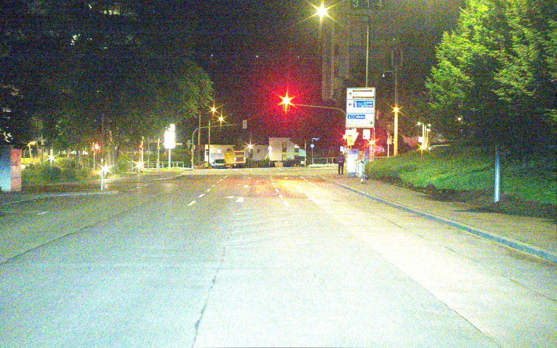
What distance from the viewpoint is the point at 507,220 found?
2291 cm

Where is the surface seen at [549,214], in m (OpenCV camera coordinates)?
(6.72, 1.08, 24.45)

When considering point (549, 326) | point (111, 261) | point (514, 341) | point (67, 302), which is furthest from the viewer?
point (111, 261)

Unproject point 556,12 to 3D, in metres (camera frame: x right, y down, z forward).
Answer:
(6.59, -3.68, 23.37)

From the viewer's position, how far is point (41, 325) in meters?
8.60

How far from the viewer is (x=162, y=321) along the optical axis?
8971mm

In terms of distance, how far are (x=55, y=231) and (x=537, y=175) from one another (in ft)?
52.4

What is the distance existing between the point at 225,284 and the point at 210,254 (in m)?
3.29

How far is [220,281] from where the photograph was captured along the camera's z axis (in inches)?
465

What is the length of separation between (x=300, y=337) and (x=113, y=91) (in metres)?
52.9

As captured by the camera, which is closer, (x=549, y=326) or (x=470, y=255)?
(x=549, y=326)

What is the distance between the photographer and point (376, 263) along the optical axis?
46.5 ft

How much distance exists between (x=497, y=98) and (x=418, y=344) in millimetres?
20260

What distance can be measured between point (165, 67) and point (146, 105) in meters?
2.89

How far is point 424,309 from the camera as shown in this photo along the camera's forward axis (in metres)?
9.93

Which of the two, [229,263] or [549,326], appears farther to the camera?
[229,263]

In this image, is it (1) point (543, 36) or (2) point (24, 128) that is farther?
(2) point (24, 128)

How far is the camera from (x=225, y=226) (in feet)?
66.4

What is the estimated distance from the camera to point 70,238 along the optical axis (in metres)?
17.2

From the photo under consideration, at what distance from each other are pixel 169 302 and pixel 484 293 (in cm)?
365

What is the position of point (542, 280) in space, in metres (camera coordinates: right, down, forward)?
(3.42, 1.41, 12.79)

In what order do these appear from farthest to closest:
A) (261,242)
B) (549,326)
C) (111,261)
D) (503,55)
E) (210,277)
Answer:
(503,55) > (261,242) > (111,261) > (210,277) > (549,326)

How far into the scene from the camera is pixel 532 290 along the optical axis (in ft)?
38.5
